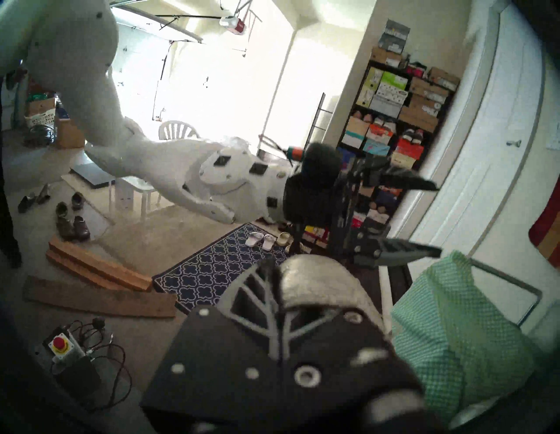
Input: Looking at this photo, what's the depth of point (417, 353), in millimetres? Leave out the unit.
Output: 225
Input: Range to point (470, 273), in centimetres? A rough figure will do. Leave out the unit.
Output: 30
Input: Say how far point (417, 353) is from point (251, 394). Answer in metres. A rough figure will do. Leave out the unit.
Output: 0.28
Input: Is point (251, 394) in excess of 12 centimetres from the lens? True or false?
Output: false
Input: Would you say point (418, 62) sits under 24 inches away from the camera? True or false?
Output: false
